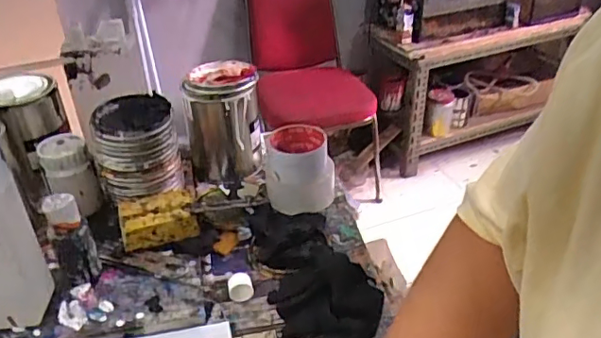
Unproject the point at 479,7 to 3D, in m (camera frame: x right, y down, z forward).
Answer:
(0.708, -0.641, 2.105)

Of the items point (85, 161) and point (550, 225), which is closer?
point (550, 225)

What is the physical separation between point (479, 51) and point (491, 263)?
77.62 inches

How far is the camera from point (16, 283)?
535 mm

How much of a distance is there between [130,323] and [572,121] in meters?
0.473

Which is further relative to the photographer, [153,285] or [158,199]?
[158,199]

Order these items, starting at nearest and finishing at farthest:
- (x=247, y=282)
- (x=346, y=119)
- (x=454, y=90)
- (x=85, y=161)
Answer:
(x=247, y=282)
(x=85, y=161)
(x=346, y=119)
(x=454, y=90)

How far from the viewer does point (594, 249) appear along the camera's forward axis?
267mm

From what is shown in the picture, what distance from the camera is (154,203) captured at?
2.251ft

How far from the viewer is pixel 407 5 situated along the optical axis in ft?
6.481

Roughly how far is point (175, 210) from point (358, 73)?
5.548ft

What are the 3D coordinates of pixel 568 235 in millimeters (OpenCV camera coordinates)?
(141, 35, 280)

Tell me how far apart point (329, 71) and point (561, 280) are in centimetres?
184.3

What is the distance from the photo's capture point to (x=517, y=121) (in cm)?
246.4

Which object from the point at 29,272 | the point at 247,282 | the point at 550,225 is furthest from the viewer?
the point at 247,282

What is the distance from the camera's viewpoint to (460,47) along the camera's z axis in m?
2.080

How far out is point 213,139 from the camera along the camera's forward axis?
776 millimetres

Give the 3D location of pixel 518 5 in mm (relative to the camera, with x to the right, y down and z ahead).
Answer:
(874, -658, 2137)

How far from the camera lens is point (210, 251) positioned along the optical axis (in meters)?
0.664

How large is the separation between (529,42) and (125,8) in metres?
1.637

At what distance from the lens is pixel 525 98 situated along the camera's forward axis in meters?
2.434

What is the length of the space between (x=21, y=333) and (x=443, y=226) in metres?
1.787

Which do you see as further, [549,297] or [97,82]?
[97,82]
